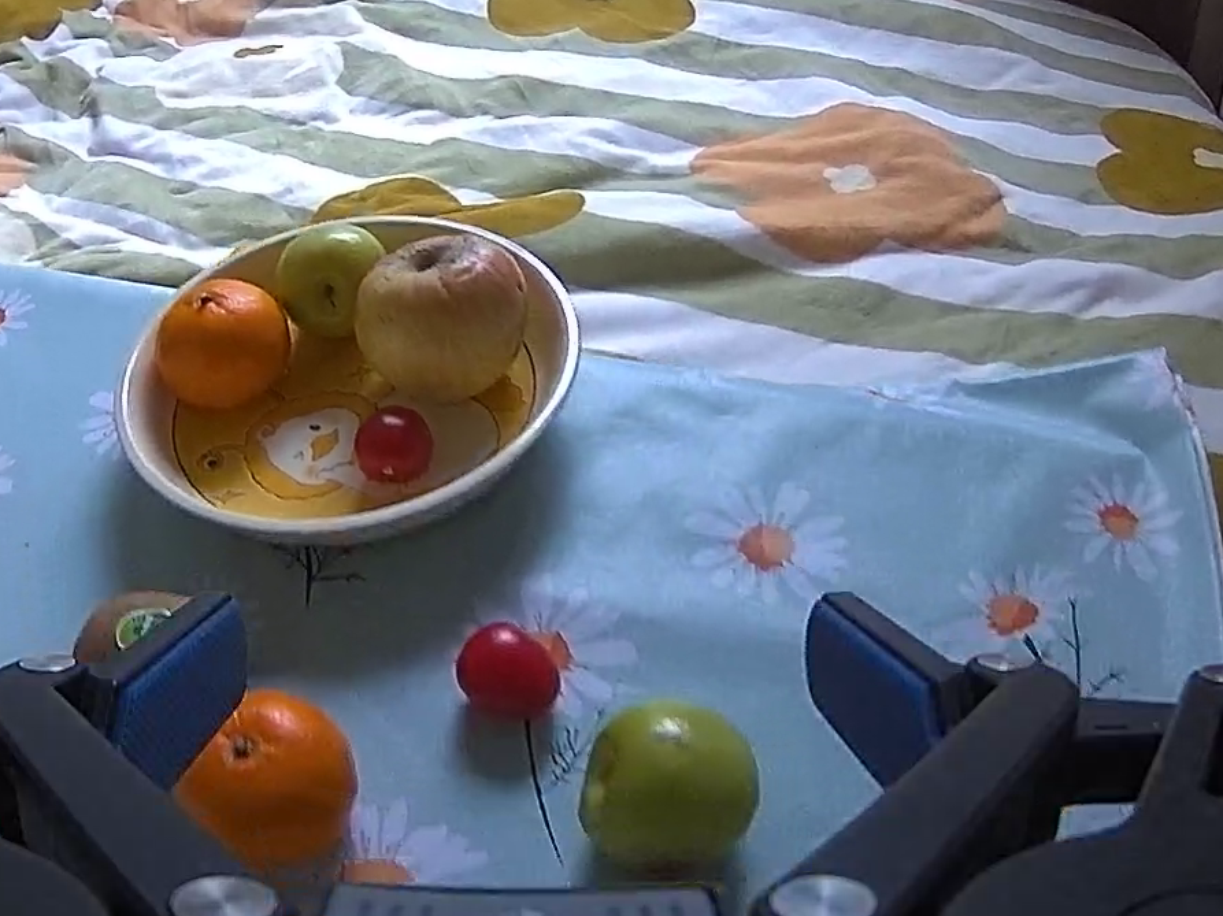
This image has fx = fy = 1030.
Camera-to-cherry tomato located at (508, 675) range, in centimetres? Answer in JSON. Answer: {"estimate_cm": 32.6}
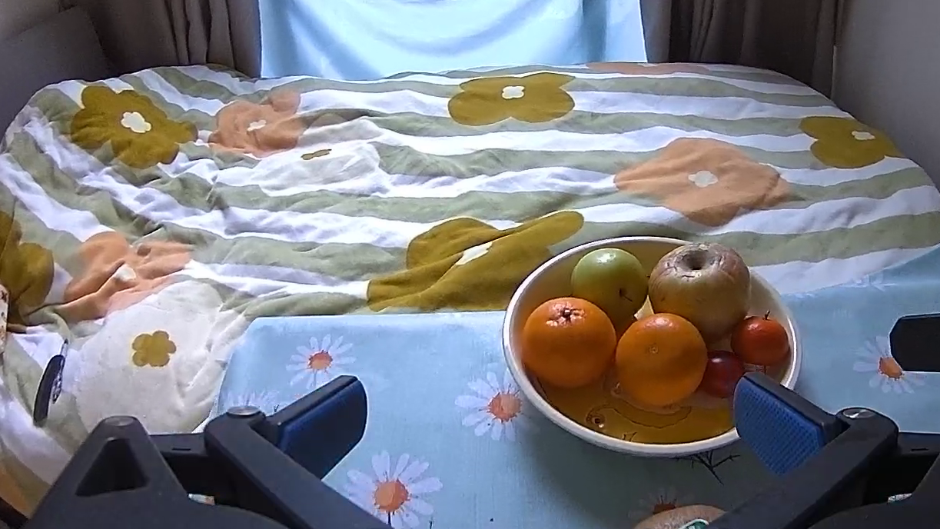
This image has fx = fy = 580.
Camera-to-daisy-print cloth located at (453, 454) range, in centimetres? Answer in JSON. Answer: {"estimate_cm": 34.1}
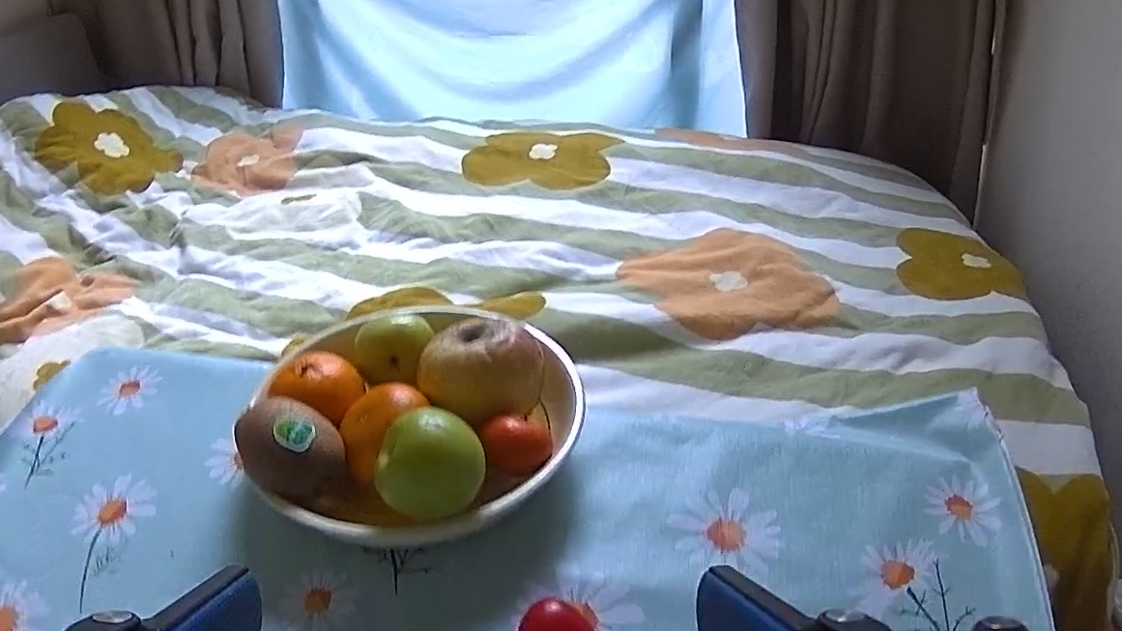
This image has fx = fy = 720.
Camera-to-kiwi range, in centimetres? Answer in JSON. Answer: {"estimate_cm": 36.3}
